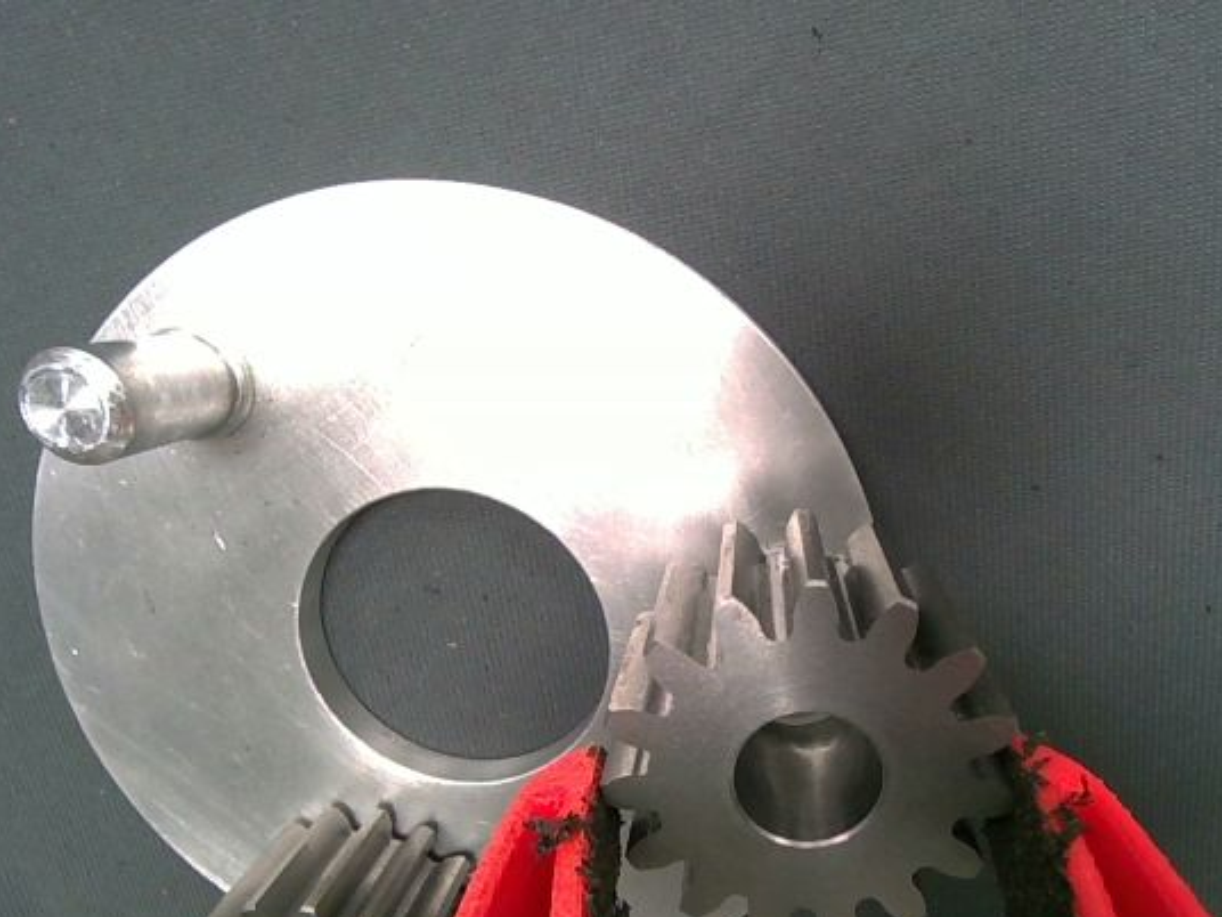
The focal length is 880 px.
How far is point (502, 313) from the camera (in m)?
0.122
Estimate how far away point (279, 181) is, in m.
0.124
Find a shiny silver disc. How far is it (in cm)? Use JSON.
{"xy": [454, 336], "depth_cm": 12.3}
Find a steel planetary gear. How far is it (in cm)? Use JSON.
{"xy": [794, 758], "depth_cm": 9.6}
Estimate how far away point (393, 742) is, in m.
0.149
